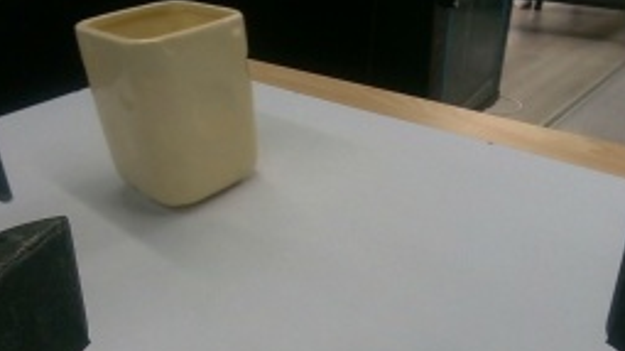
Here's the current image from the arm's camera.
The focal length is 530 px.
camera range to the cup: 289 millimetres
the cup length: 137 millimetres
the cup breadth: 96 millimetres
